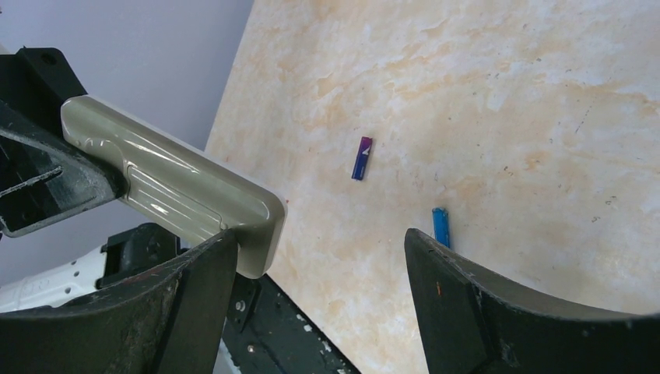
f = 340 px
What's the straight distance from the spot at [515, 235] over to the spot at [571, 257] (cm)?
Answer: About 3.3 centimetres apart.
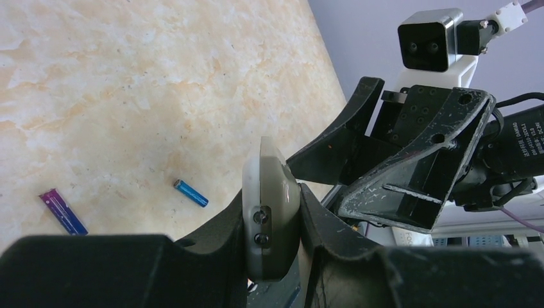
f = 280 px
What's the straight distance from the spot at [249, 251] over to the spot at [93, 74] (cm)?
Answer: About 25.1 centimetres apart.
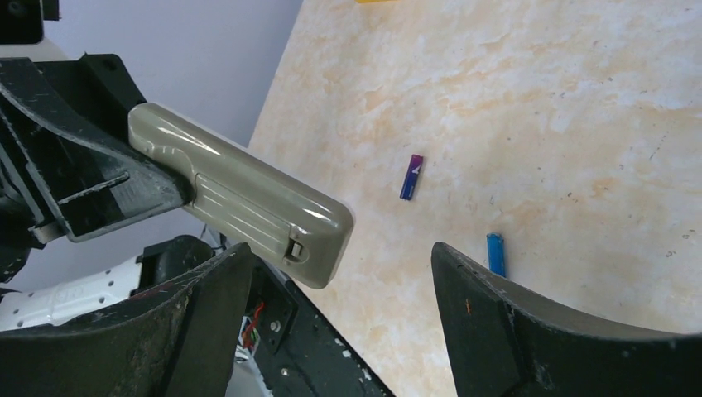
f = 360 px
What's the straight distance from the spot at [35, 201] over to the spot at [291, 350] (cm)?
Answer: About 29.6 centimetres apart.
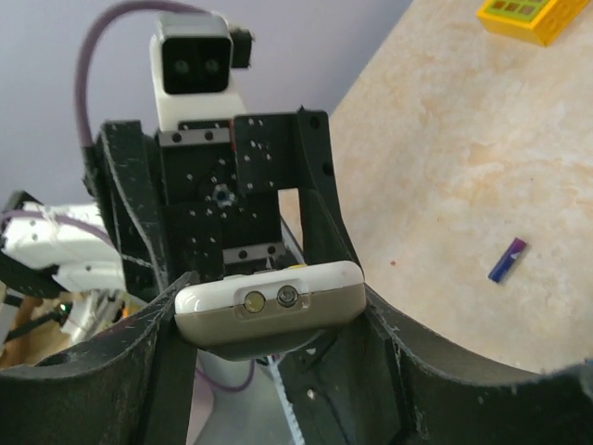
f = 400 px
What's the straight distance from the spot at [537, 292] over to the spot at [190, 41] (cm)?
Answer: About 32.3 centimetres apart.
